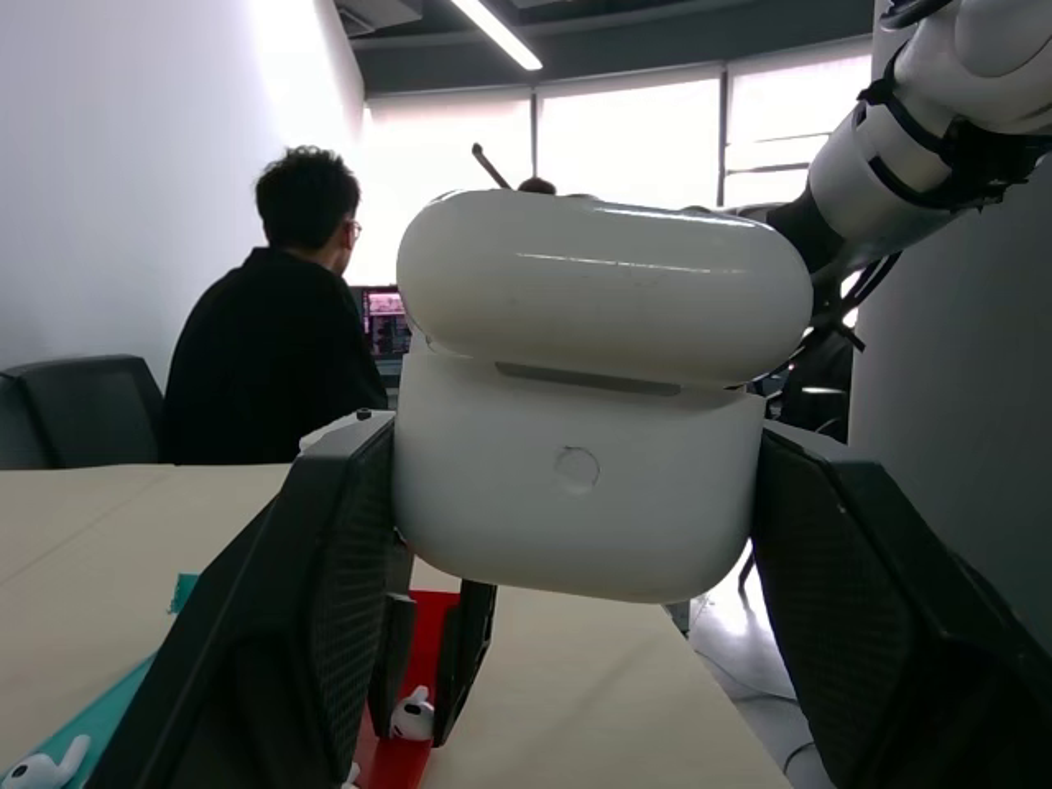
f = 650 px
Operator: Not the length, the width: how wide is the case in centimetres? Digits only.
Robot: 4.9
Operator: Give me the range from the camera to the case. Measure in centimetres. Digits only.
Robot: 8.4
